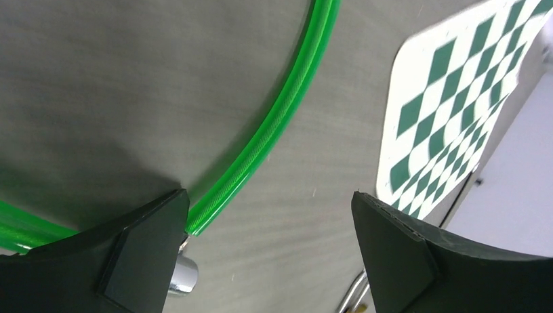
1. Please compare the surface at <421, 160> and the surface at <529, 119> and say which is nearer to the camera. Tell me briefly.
The surface at <421, 160> is nearer the lens.
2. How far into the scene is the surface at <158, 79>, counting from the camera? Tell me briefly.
It's roughly 11.5 centimetres from the lens.
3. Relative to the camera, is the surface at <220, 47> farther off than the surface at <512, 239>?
no
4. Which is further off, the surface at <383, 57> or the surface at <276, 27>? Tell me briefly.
The surface at <383, 57>, it's more distant.
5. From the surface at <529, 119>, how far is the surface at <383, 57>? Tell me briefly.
Around 61.4 centimetres, point to point.
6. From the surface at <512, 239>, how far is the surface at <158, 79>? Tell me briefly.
About 78.2 centimetres, straight-line.
